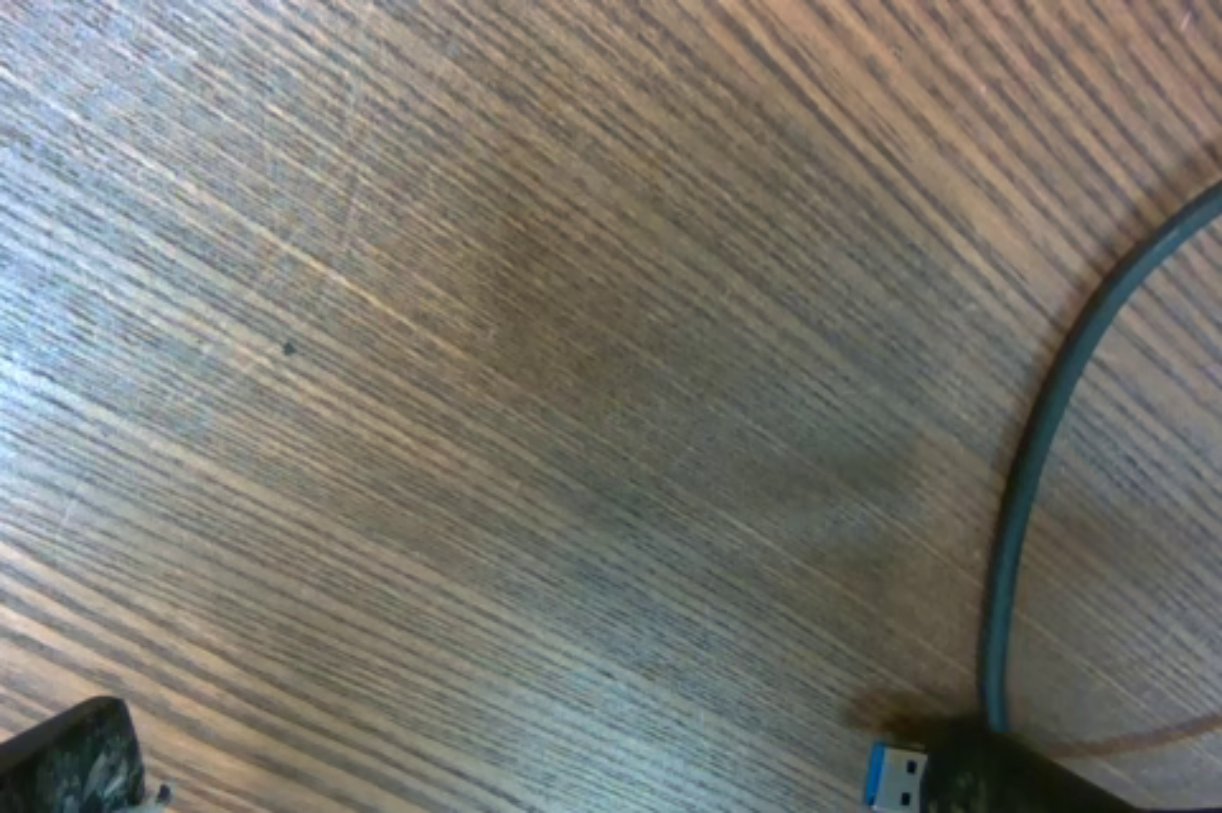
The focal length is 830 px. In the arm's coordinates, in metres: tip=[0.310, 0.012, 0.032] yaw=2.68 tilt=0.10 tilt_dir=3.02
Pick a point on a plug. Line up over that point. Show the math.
Plug: pixel (893, 763)
Where the gripper would land: (512, 550)
Error right in the picture ≈ 0.076 m
Error up in the picture ≈ -0.052 m
Picture right, in the arm's axes = (cos(yaw), sin(yaw)) = (cos(2.68), sin(2.68)) = (-0.895, 0.445)
Picture up, in the arm's axes = (-sin(yaw), cos(yaw)) = (-0.445, -0.895)
Move = error right × picture right + error up × picture up = 0.076 × (-0.895, 0.445) + (-0.052) × (-0.445, -0.895) = (-0.045, 0.080) m
New position = tip + move = (0.310, 0.012) + (-0.045, 0.080) = (0.265, 0.092) m
Distance to move = √((-0.045)² + 0.080²) = 0.092 m
Already lined up (within 0.02 m)? 0.092 ≥ 0.02, so no
